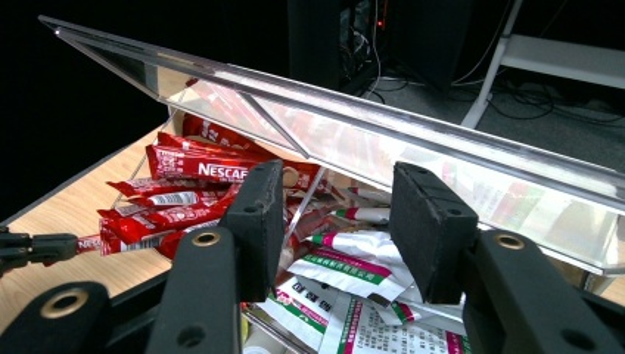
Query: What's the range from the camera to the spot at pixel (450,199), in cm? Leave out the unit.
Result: 8.0
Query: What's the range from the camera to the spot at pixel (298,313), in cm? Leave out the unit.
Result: 16.8
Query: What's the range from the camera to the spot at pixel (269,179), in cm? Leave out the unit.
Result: 9.1
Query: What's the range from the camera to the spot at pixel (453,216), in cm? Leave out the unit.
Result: 7.2
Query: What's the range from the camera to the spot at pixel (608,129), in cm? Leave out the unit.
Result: 153.7
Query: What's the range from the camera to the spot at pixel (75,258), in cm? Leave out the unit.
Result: 44.0
